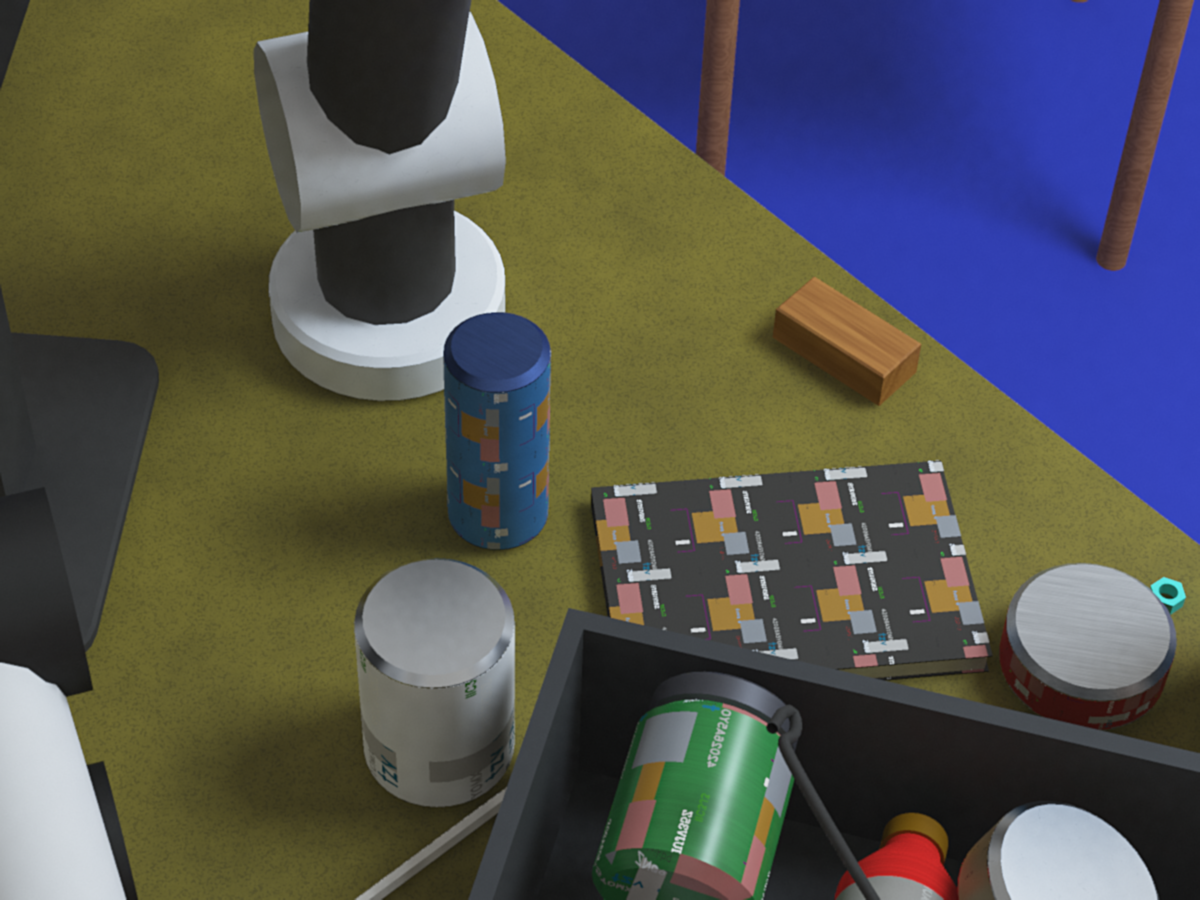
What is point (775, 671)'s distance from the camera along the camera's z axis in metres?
1.175

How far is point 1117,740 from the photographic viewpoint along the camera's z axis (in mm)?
1156

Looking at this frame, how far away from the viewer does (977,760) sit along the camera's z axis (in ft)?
3.884

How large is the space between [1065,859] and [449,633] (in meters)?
0.295

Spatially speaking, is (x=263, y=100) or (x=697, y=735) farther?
(x=263, y=100)

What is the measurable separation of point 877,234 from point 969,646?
1.165 m

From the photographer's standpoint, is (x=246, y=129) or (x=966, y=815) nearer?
(x=966, y=815)

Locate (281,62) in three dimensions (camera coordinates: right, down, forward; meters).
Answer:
(-0.160, -0.195, 1.307)

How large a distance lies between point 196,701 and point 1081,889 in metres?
0.454

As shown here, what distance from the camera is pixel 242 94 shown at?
158.7 cm

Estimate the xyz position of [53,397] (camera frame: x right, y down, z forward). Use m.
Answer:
(-0.297, -0.029, 1.414)

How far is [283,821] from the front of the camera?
1258mm

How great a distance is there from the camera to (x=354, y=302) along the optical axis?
1.411 m

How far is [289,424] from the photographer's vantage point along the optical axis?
4.655 ft

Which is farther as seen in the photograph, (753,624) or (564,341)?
(564,341)

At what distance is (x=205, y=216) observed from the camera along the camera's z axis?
151.9cm

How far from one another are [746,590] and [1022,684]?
14.8cm
